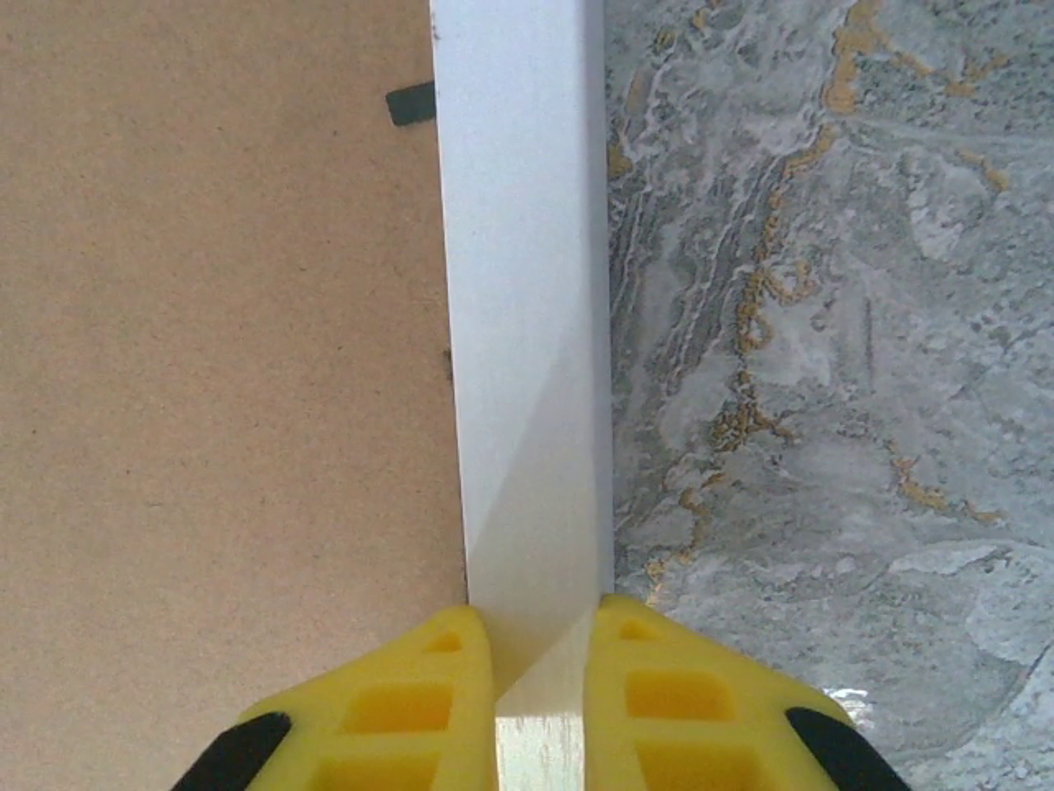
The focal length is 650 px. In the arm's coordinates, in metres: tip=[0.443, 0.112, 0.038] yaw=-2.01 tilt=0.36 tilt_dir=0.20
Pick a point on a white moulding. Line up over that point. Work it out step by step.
White moulding: at (517, 61)
Where the gripper would land: (536, 639)
Gap right in the image: about 0.000 m
Gap up in the image: about 0.078 m
Image right, in the arm's axes = (cos(yaw), sin(yaw)) = (cos(-2.01), sin(-2.01)) = (-0.425, -0.905)
Image up, in the arm's axes = (-sin(yaw), cos(yaw)) = (0.905, -0.425)
Move = gap right * image right + gap up * image up = 0.000 * (-0.425, -0.905) + 0.078 * (0.905, -0.425) = (0.071, -0.033) m
Target = tip + move = (0.443, 0.112) + (0.071, -0.033) = (0.514, 0.079) m
Distance to move = sqrt(0.071^2 + (-0.033)^2) = 0.078 m
Lined up to begin with (within 0.02 m)? 0.078 >= 0.02, so no
